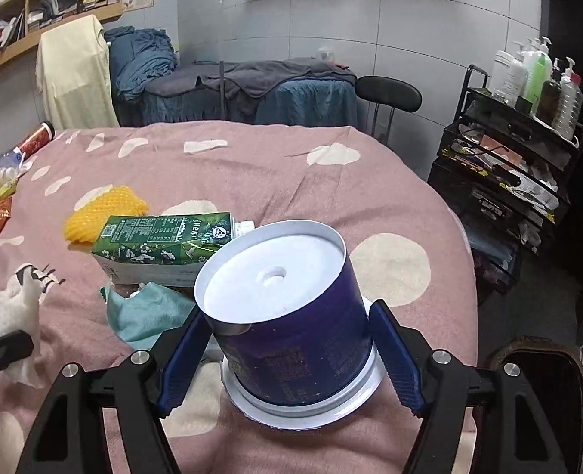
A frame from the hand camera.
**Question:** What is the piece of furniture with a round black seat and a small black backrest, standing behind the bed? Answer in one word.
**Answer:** Chair

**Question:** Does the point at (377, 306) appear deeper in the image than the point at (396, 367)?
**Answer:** Yep.

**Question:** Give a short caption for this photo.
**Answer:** Gripper over a cluttered polka-dot bed

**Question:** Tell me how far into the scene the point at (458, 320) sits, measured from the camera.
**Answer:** 164 mm.

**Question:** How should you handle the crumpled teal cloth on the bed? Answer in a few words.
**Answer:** Pinch a raised fold and lift.

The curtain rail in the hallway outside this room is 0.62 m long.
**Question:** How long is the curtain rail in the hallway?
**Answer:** The curtain rail in the hallway is 0.62 m long.

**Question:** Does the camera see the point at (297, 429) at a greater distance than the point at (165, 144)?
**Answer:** Nope.

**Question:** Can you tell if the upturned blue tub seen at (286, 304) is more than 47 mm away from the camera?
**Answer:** Yep.

